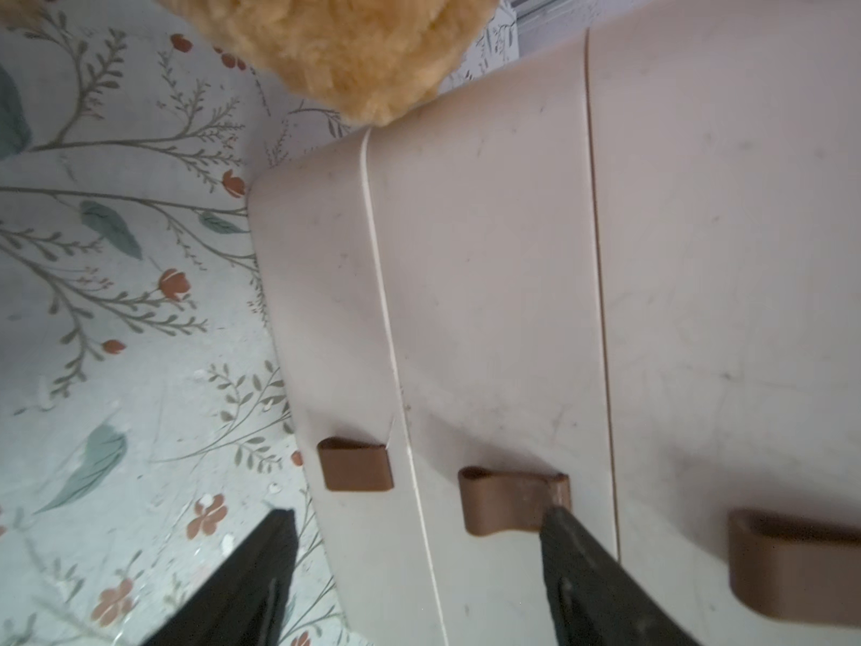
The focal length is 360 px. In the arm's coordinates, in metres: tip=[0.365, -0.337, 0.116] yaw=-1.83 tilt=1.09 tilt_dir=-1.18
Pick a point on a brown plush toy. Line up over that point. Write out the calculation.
Brown plush toy: pixel (367, 57)
Where the gripper would land: (214, 460)
Offset right in the picture ≈ -0.020 m, after correcting for the viewing angle (in raw pixels, the point is right of the landing spot)
Offset up in the picture ≈ 0.113 m
Picture right, in the arm's axes = (cos(yaw), sin(yaw)) = (cos(-1.83), sin(-1.83)) = (-0.256, -0.967)
Picture up, in the arm's axes = (-sin(yaw), cos(yaw)) = (0.967, -0.256)
Move = offset right * picture right + offset up * picture up = -0.020 * (-0.256, -0.967) + 0.113 * (0.967, -0.256) = (0.114, -0.010) m
New position = tip + move = (0.365, -0.337) + (0.114, -0.010) = (0.479, -0.347) m
Length of the move = sqrt(0.114^2 + (-0.010)^2) = 0.114 m
Lined up to begin with (within 0.02 m)? 0.114 >= 0.02, so no
